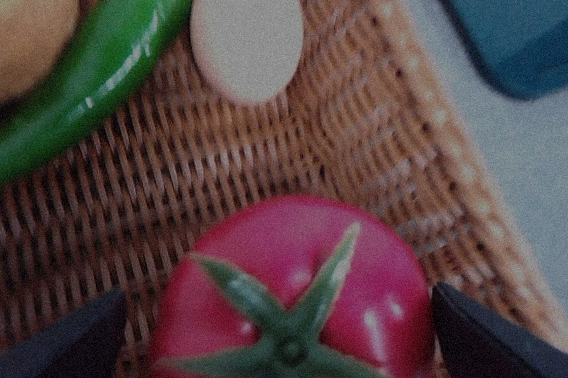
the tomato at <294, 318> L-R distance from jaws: Right: 0.2cm.
